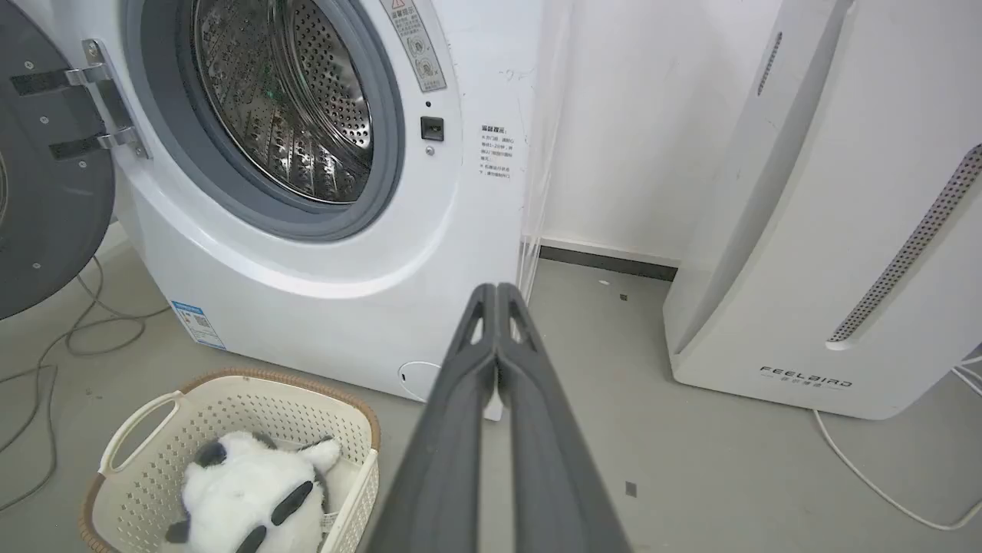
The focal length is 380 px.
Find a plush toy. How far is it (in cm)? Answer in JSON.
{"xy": [254, 494], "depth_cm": 42.4}
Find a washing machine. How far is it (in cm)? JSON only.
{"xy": [301, 139], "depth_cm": 65.6}
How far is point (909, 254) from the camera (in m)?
0.453
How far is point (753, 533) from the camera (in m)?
0.523
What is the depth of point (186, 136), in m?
0.471
